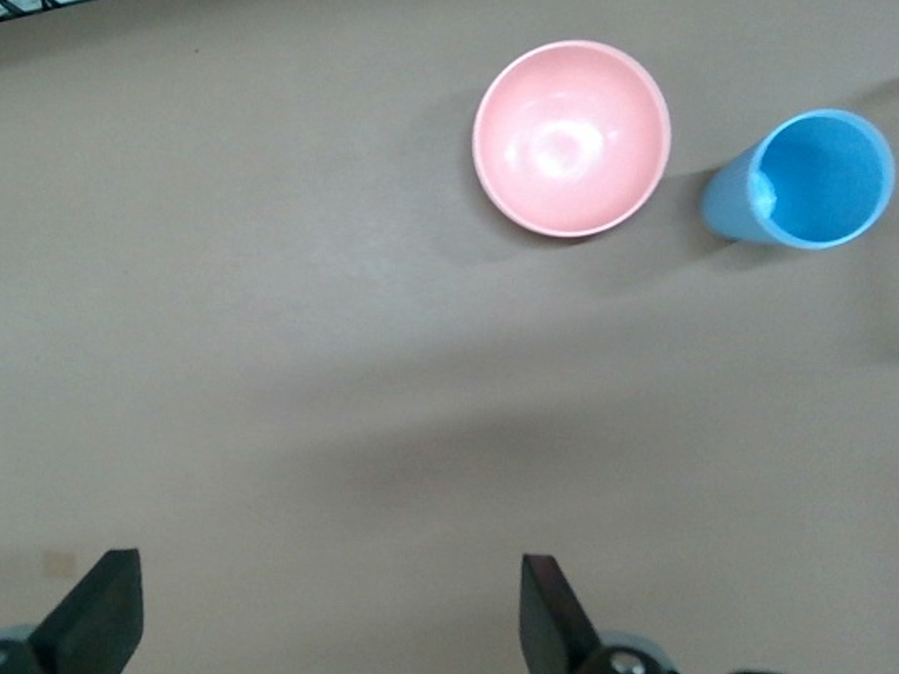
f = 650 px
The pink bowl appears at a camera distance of 49 cm.
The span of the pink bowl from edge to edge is 14 cm.
